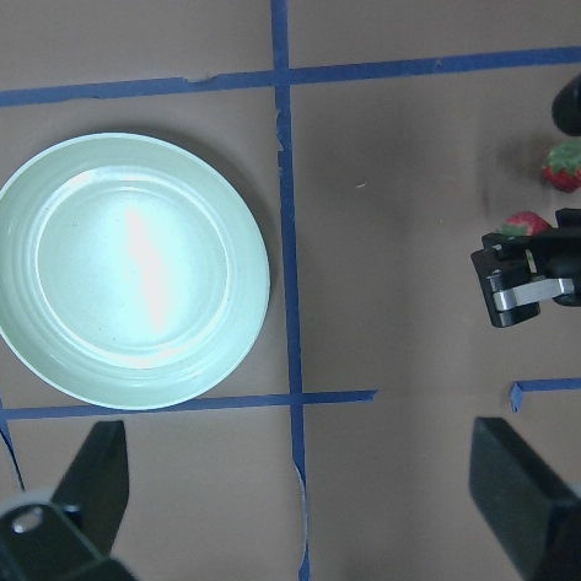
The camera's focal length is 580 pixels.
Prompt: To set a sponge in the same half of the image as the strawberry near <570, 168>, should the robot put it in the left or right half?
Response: Right

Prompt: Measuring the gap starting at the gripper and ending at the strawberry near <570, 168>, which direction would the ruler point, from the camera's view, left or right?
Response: Right

